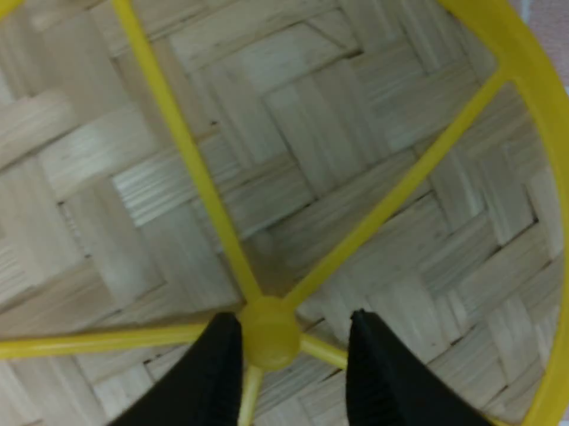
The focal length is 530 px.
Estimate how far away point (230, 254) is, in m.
0.14
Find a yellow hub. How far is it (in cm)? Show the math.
Position in the image: (271, 332)
Endpoints: (265, 296), (277, 369)
Apparent size = √((277 - 265)² + (369 - 296)²) = 74 px
Physical size ≈ 1.7 cm
Depth = focal length · physical size / apparent size = 530 · 1.7 / 74 = 12.2 cm
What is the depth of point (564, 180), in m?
0.16
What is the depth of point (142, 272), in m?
0.14
